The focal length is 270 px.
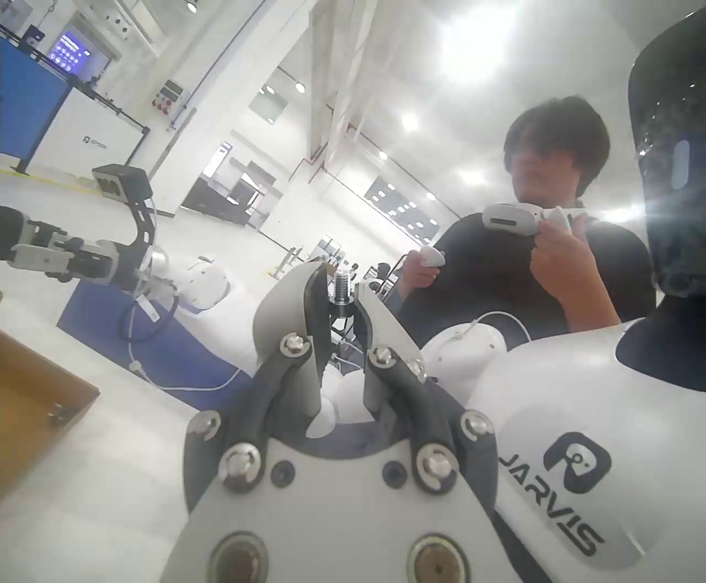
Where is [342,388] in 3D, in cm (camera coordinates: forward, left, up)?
(42.0, 0.0, -15.4)

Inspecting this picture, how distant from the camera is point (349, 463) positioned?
0.061 meters

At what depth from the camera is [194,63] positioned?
343.2 centimetres

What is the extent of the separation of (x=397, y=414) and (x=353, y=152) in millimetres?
8518

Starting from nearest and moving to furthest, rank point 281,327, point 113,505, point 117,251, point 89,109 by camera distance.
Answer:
point 281,327, point 117,251, point 113,505, point 89,109

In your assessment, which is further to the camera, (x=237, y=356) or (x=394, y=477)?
(x=237, y=356)

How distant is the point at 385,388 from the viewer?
0.083 metres

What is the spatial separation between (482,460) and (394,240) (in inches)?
311.56

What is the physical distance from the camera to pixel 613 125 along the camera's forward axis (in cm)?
334.2

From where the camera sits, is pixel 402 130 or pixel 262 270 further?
pixel 402 130

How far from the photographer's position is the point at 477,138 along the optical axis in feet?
16.911

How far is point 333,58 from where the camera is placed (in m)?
5.638

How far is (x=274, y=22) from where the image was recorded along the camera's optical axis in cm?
364.1

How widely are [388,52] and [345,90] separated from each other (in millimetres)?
1202

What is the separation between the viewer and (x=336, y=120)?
6.490 metres

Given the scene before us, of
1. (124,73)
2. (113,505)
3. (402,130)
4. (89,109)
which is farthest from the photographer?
(402,130)

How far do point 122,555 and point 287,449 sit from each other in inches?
19.75

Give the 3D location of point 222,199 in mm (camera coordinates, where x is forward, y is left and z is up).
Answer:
(5976, 2753, 2118)

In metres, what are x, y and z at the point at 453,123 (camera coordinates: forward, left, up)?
(5.253, -2.264, 3.429)

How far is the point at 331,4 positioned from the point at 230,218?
186.05 inches

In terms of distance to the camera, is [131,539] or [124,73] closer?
[131,539]

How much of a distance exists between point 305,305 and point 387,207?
26.573ft

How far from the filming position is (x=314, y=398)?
0.097 metres
